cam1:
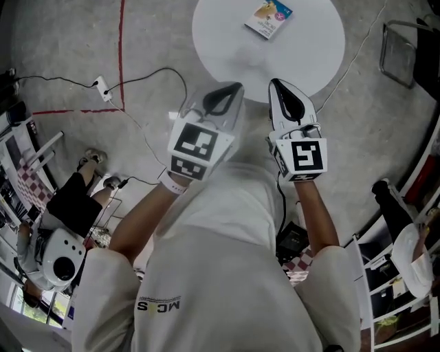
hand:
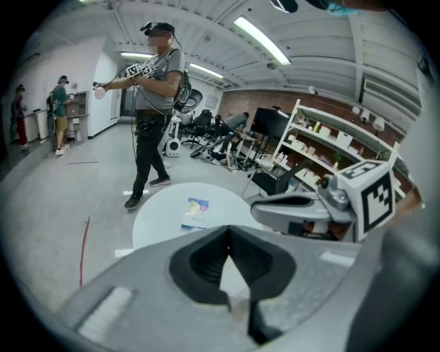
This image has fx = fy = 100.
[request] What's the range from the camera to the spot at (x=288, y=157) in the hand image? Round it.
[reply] 2.3 m.
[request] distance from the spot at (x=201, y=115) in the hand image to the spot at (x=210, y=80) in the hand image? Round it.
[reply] 2.7 m.
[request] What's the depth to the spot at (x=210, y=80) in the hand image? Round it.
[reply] 3.8 m.
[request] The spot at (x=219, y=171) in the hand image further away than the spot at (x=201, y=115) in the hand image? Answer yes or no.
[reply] No.
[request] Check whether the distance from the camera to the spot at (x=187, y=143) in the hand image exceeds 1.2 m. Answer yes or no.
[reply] Yes.
